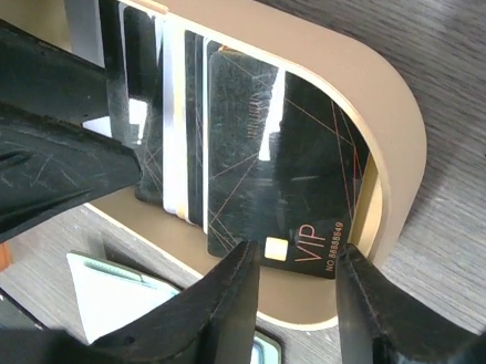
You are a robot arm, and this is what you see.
Prompt: Measured perpendicular to the gripper's pointing axis, is the black VIP card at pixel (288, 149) more than 3 cm away? Return JSON.
Response: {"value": false}

Prompt: To move the beige tray at pixel (226, 24) onto the spot where the black VIP card at pixel (288, 149) is, which way and how far in camera left/right, up/down and forward/back? [cm] Roughly is fine. Positive means right and down and forward. Return JSON.
Response: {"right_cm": 2, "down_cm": 3, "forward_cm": 2}

